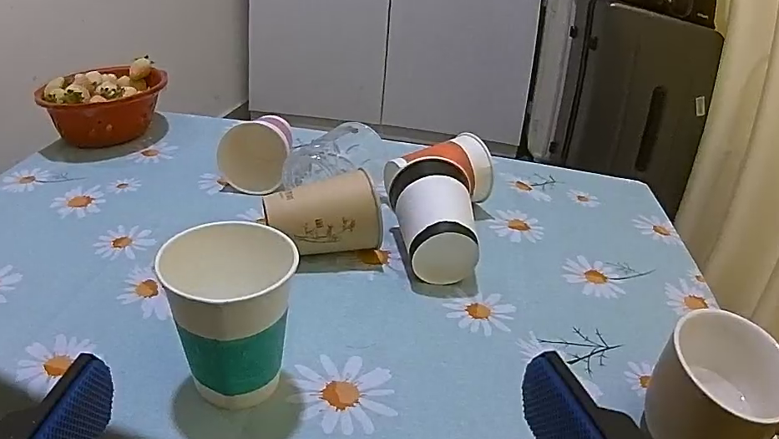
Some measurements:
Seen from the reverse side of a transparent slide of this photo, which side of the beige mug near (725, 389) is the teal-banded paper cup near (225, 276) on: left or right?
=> right
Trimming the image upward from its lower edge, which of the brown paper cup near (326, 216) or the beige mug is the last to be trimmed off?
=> the brown paper cup
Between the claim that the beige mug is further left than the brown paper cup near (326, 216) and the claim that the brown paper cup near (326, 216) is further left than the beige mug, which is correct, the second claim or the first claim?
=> the second claim
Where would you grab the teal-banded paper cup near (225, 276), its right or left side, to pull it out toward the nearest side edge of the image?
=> left
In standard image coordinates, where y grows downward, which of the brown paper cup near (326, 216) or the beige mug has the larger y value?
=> the beige mug
